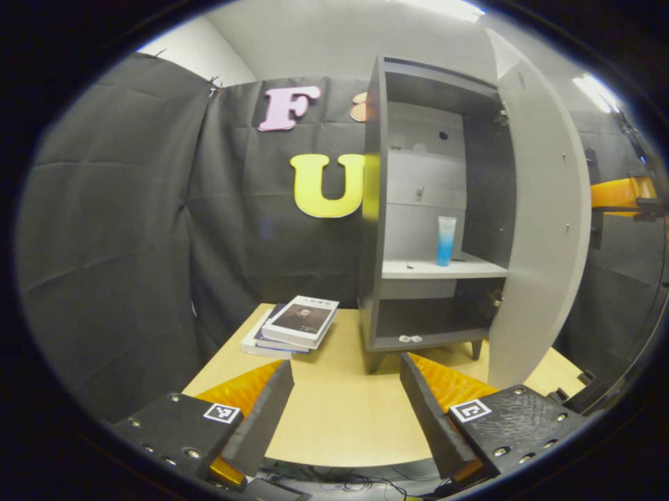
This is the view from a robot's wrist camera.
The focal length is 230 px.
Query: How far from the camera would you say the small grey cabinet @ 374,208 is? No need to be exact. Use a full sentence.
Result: The z-distance from the camera to the small grey cabinet @ 374,208 is 49 cm.
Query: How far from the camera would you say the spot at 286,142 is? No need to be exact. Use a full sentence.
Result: The z-distance from the camera to the spot at 286,142 is 94 cm.
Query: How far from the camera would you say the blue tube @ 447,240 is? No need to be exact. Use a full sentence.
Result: The z-distance from the camera to the blue tube @ 447,240 is 51 cm.
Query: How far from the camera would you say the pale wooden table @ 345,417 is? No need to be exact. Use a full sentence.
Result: The z-distance from the camera to the pale wooden table @ 345,417 is 39 cm.
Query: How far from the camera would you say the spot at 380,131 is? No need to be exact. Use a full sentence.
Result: The z-distance from the camera to the spot at 380,131 is 40 cm.
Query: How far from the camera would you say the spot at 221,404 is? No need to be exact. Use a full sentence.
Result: The z-distance from the camera to the spot at 221,404 is 8 cm.
